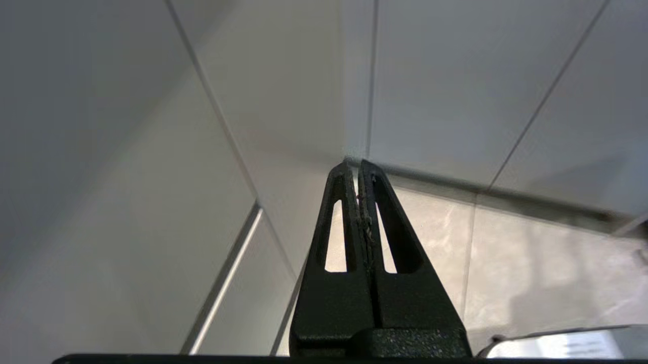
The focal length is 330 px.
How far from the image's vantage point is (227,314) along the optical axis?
393 mm

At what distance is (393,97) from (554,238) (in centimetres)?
58.8

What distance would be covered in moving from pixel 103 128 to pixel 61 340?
128mm

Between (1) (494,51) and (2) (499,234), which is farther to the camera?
(2) (499,234)

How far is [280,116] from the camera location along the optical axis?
0.42 m

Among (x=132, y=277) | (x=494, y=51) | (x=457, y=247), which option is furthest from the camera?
(x=457, y=247)

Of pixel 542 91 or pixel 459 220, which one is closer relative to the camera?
pixel 542 91

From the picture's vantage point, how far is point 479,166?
2.582 ft

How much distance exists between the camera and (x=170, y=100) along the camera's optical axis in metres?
0.23

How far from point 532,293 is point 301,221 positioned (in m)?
0.60

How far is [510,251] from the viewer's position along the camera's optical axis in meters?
0.84

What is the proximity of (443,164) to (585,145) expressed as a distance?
28.3cm

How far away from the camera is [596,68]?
1.705 ft

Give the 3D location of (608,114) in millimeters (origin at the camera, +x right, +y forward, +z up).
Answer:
(507, 576, 130)

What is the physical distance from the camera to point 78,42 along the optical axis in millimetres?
162

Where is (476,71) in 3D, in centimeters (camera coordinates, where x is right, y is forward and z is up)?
(27.7, 58.8, 20.9)

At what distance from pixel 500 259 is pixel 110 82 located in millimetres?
901

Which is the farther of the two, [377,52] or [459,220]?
[459,220]

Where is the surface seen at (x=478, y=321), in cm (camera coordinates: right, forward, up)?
(36.3, 76.1, -31.4)

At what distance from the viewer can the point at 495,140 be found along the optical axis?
0.70 meters

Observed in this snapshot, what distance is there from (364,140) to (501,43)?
37.4 centimetres

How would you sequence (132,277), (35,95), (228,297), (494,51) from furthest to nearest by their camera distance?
(494,51)
(228,297)
(132,277)
(35,95)

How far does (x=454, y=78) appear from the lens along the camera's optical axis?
0.61 m
